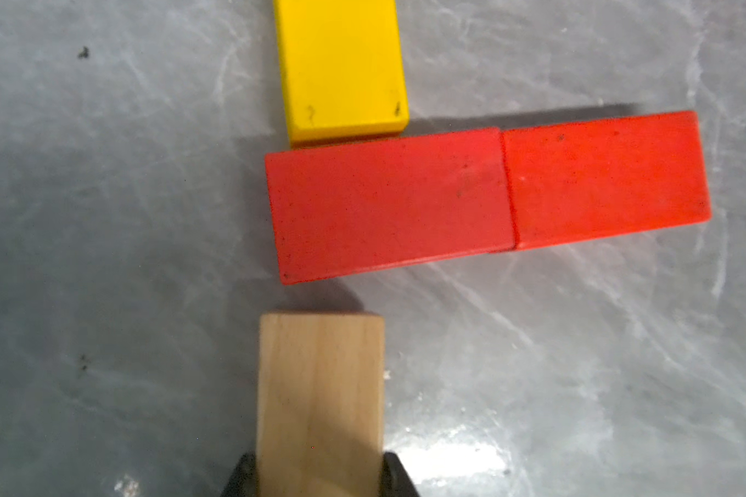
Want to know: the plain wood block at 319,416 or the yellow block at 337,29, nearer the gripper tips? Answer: plain wood block
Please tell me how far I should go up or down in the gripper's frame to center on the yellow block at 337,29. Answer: up: 9.5 cm
